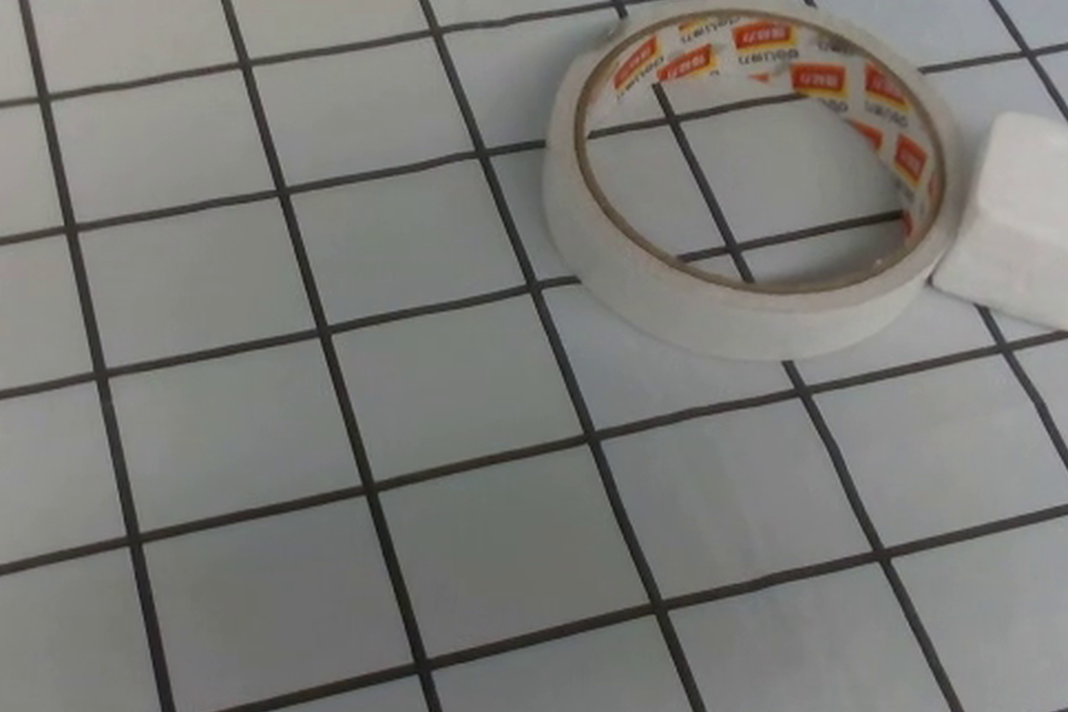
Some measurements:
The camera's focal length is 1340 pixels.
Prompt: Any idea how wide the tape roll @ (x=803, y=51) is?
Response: 10.4 centimetres

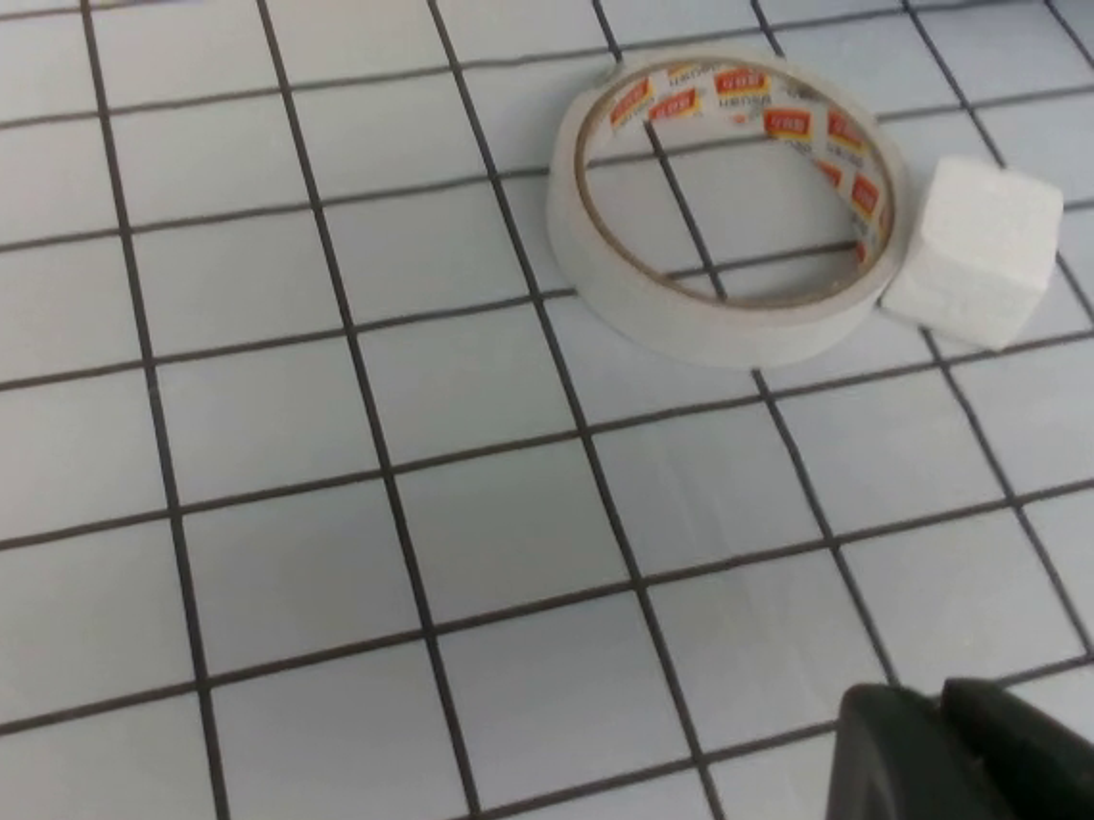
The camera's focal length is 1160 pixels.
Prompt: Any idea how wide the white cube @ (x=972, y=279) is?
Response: 3.8 centimetres

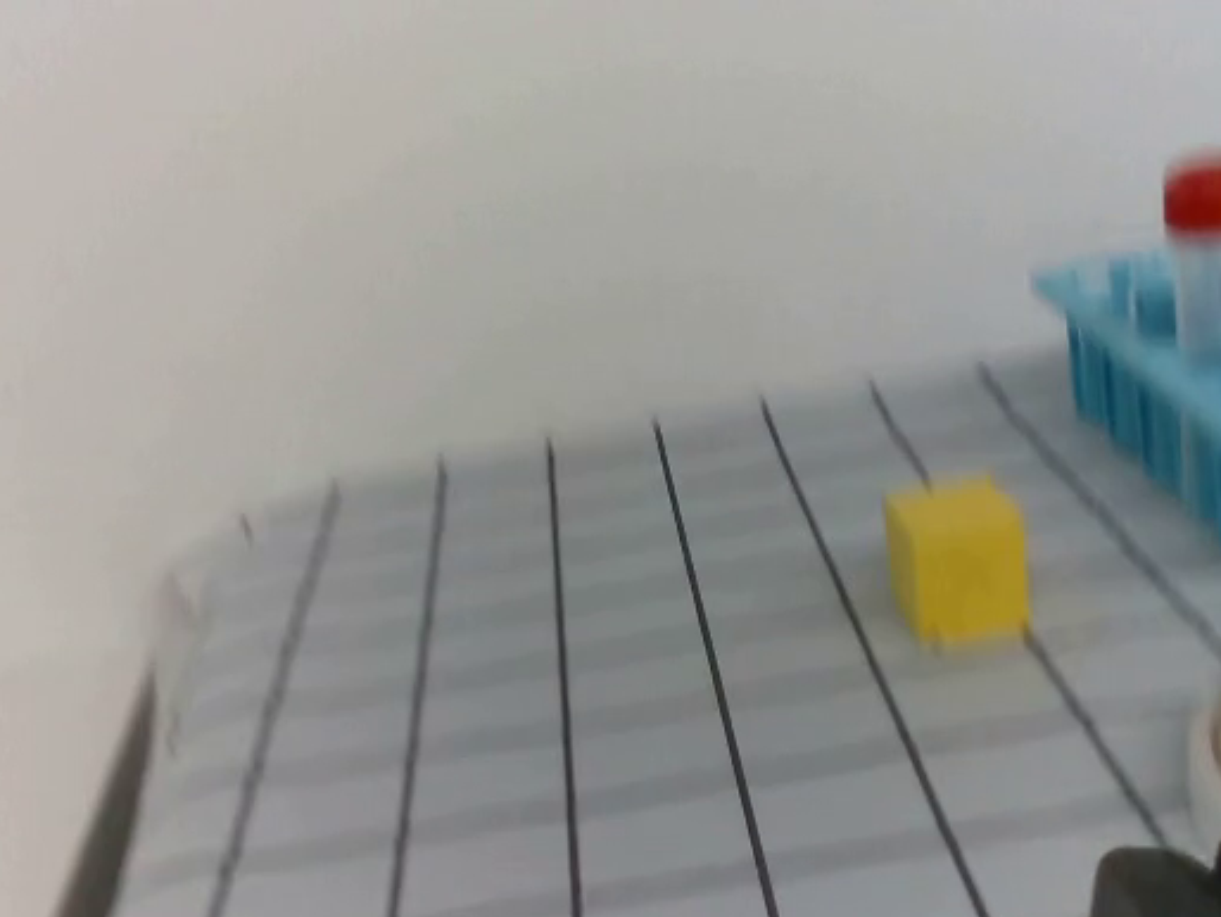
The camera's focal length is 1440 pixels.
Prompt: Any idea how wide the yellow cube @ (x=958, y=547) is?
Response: 4.4 centimetres

